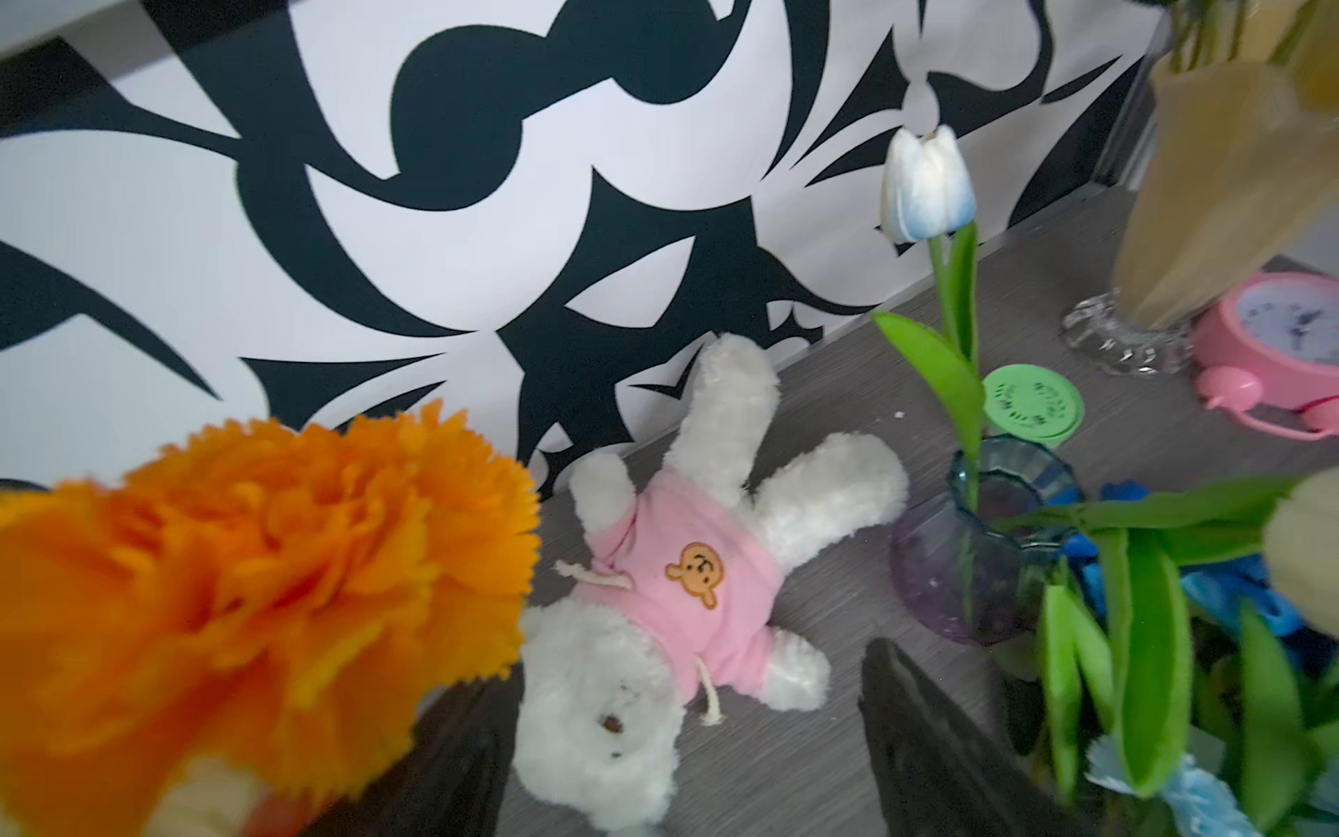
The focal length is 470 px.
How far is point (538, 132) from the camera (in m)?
0.290
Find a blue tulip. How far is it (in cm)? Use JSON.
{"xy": [927, 181], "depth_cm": 19.1}
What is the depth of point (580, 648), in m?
0.281
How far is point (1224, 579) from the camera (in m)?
0.242
